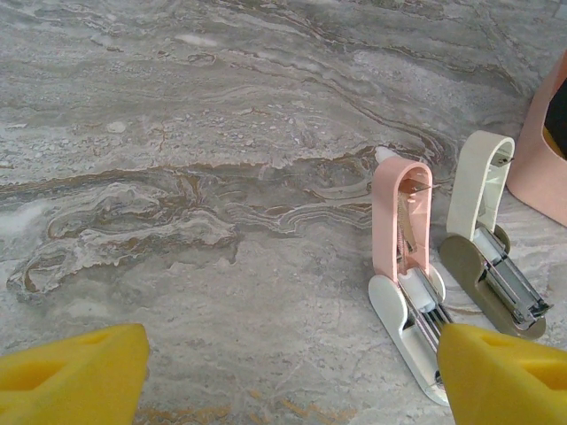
**The pink stapler near (406,289) sideways from the fingers: how far in cm? Roughly is fine.**
5 centimeters right.

**How far ahead of the fingertips is the pink stapler near (406,289), measured along the gripper's pointing direction in cm? Roughly is fine.**
7 centimeters.

